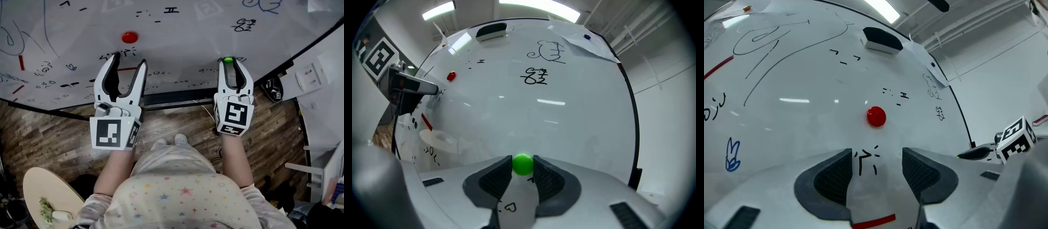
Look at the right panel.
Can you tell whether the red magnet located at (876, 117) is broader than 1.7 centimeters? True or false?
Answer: true
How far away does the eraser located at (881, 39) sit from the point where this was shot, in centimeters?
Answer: around 21.0 centimeters
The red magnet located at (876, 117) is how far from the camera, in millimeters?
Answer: around 134 millimeters
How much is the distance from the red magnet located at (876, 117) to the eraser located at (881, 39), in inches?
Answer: around 7.6 inches
